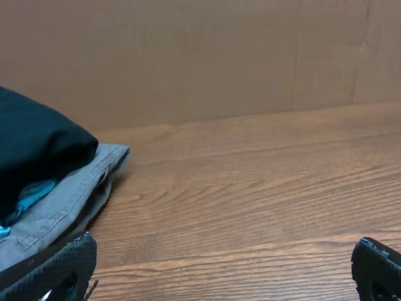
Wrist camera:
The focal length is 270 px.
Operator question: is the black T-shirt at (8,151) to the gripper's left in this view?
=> Yep.
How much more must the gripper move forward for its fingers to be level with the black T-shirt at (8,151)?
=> 15.9 cm.
